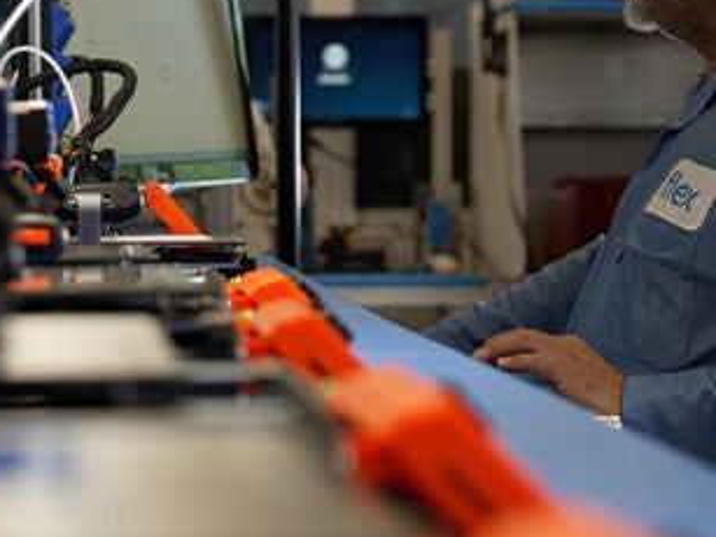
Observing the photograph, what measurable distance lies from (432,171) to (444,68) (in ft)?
1.02

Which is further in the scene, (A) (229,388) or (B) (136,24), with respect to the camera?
(B) (136,24)

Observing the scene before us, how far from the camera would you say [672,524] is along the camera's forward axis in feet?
2.28

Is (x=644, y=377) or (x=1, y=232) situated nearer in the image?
(x=1, y=232)

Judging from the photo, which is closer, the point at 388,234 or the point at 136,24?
the point at 136,24

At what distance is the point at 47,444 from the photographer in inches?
21.2

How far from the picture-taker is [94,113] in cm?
238

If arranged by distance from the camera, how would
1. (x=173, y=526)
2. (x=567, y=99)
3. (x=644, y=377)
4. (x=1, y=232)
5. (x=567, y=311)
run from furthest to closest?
(x=567, y=99) > (x=567, y=311) > (x=644, y=377) > (x=1, y=232) > (x=173, y=526)

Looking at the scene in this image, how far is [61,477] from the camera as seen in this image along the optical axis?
1.60 ft

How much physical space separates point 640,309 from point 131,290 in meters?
1.00

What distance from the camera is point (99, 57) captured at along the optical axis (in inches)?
100

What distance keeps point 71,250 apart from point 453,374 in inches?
17.9

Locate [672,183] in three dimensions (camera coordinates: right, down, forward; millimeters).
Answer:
(365, -100, 1953)

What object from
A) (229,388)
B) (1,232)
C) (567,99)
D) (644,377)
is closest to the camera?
(229,388)

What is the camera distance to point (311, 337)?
3.00 feet

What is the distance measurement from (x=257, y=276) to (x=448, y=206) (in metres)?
3.56

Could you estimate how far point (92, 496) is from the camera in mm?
465

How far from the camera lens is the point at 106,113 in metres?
2.24

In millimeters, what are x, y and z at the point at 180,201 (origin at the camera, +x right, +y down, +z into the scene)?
(-346, -129, 3207)

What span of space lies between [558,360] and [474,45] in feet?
11.4

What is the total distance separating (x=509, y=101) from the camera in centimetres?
466

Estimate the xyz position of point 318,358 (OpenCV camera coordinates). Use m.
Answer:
(-0.02, 0.05, 0.90)
